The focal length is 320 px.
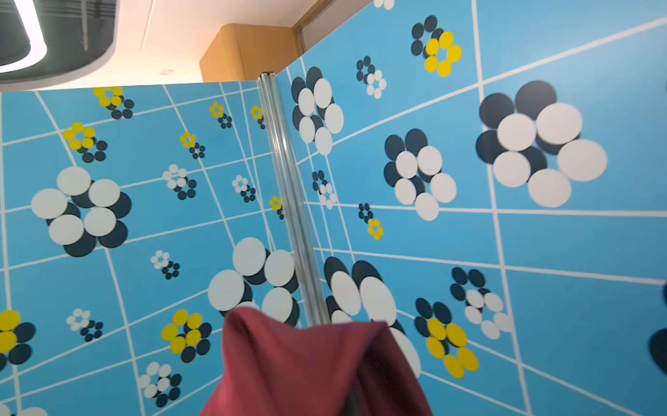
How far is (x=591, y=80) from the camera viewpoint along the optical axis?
1.074 ft

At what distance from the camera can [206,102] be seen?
25.86 inches

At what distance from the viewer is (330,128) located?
0.62m

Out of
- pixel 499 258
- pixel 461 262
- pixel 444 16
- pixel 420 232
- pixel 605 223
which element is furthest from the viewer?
pixel 420 232

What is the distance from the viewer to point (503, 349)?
1.569 feet

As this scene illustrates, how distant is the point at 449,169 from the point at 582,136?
0.493 feet

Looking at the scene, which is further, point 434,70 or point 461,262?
point 461,262

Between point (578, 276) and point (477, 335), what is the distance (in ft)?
0.54

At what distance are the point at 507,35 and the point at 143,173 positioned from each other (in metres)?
0.62

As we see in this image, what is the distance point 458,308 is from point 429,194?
163mm

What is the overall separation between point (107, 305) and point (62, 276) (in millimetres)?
85

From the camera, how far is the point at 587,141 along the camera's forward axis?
0.34 meters

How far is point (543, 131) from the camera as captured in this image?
369mm

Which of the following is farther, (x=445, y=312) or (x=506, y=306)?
(x=445, y=312)

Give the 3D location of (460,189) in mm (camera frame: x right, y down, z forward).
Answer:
(173, -26, 460)

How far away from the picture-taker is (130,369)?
578 mm

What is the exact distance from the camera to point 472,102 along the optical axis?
416 millimetres

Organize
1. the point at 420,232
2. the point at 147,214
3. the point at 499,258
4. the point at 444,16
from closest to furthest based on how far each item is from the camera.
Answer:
the point at 444,16 → the point at 499,258 → the point at 420,232 → the point at 147,214

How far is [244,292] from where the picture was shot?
2.330 feet

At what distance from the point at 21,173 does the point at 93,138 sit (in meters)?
0.12

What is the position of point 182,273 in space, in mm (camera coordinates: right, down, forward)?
(-300, 119, 631)

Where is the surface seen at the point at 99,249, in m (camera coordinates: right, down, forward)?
(-0.413, 0.068, 0.547)

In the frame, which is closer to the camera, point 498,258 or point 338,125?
point 498,258
